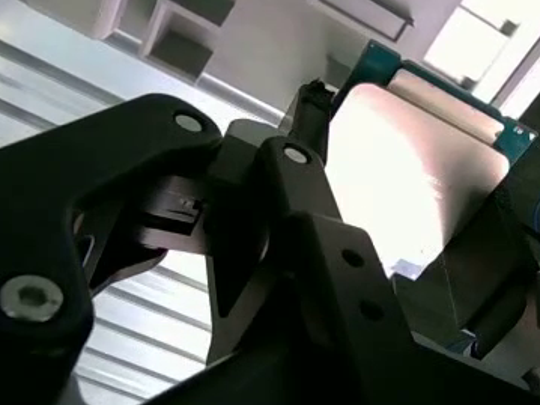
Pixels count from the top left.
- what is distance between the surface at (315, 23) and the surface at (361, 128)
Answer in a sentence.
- The surface at (315, 23) and the surface at (361, 128) sit about 20.6 centimeters from each other.
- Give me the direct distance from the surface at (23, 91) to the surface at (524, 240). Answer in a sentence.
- From the surface at (23, 91) to the surface at (524, 240) it is 34.1 centimeters.
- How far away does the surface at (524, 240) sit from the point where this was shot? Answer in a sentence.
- The surface at (524, 240) sits 13.1 centimeters from the camera.
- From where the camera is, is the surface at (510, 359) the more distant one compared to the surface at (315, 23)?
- nope
